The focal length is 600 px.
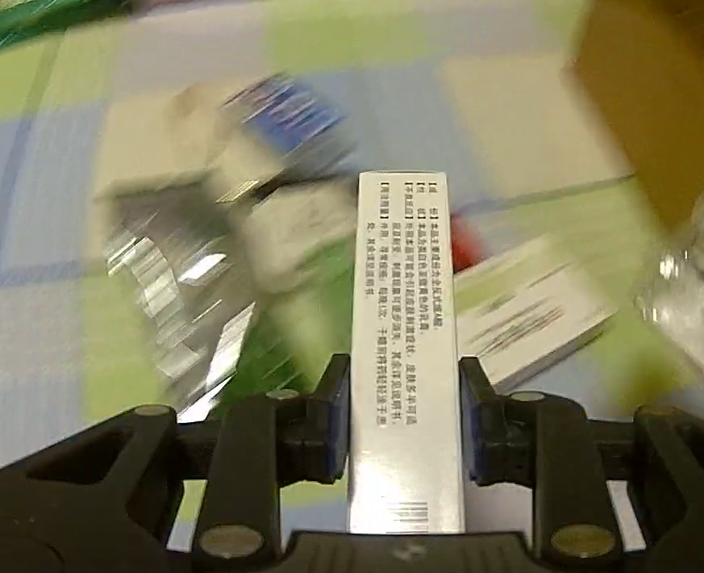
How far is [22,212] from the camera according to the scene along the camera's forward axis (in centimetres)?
39.4

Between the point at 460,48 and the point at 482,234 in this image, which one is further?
the point at 460,48

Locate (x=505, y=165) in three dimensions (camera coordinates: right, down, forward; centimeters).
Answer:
(11.8, -9.3, 44.6)

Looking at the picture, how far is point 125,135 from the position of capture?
445mm

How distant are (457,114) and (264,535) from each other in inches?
18.00

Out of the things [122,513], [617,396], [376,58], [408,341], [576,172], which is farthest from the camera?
[376,58]

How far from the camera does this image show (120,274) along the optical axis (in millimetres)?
373

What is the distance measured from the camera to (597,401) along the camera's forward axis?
1.094ft

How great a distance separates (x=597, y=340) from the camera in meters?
0.360

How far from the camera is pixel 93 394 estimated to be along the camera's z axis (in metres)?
0.325

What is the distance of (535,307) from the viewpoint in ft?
1.127

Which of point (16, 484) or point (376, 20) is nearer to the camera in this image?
point (16, 484)

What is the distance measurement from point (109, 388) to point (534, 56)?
47.4 centimetres

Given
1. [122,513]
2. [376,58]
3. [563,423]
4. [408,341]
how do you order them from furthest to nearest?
1. [376,58]
2. [408,341]
3. [563,423]
4. [122,513]

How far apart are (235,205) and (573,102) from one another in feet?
1.051

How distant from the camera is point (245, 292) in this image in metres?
0.316

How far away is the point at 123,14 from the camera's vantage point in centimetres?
54.1

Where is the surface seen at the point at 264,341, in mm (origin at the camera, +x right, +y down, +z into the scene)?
(-45, 29, 307)

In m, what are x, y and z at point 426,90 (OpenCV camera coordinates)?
(0.062, -0.167, 0.494)

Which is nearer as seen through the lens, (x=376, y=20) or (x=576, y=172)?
(x=576, y=172)

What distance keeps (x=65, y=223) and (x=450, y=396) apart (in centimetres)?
35.0

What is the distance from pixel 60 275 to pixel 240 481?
342 mm

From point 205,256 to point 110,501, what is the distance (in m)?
0.269
